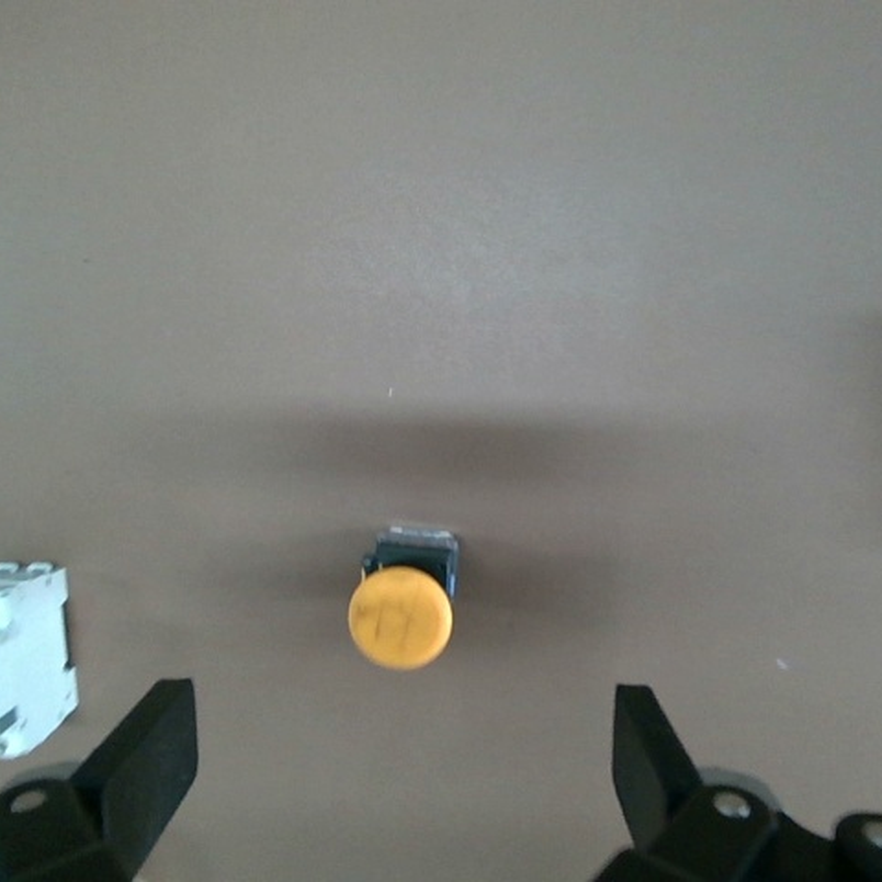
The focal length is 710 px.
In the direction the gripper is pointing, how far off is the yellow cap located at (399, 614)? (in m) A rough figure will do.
roughly 0.10 m
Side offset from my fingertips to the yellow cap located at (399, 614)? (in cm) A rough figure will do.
left: 1 cm
